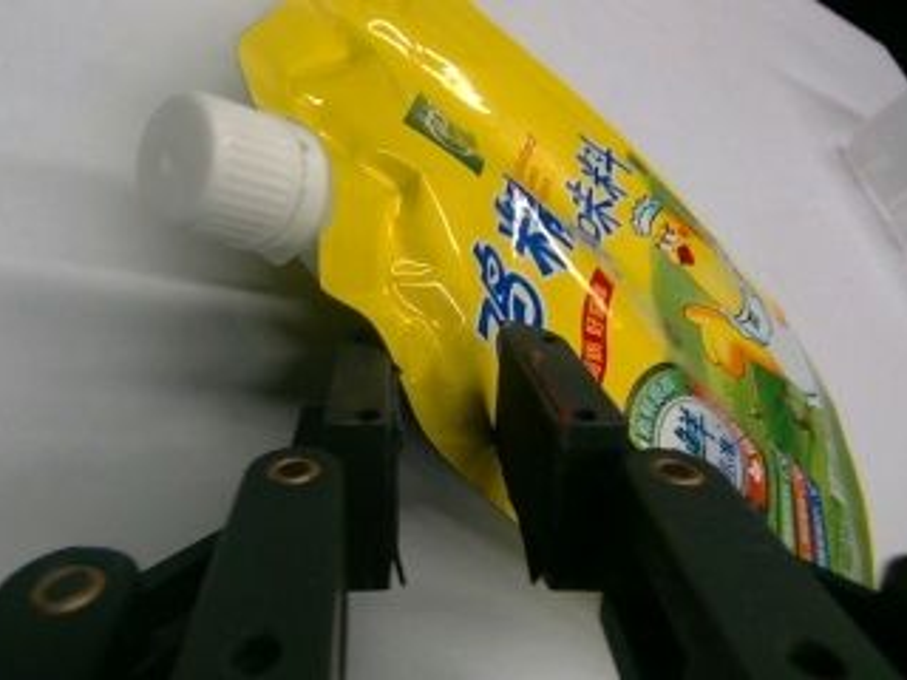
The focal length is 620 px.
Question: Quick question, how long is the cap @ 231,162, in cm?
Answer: 2.8

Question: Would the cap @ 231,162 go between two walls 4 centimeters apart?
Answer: Yes.

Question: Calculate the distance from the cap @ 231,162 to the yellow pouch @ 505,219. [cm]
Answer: 5.3

